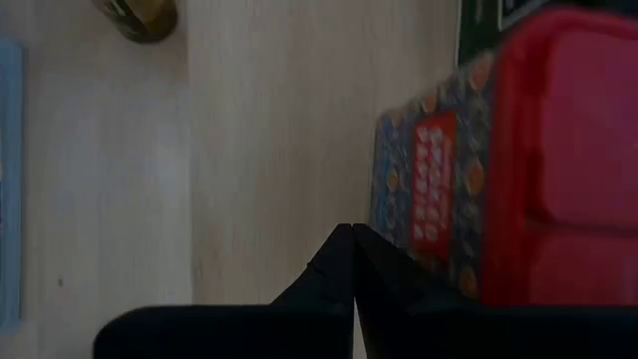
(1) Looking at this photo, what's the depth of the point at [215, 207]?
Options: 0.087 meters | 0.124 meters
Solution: 0.124 meters
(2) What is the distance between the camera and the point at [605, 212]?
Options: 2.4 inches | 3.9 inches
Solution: 2.4 inches
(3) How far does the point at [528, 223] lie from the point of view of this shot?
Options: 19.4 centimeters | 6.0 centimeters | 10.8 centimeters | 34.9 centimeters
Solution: 6.0 centimeters
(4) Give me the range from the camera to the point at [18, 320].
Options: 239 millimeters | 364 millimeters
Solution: 239 millimeters
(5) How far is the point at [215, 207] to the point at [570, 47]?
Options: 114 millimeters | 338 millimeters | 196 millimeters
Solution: 114 millimeters
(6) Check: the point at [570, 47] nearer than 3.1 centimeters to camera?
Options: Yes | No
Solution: No
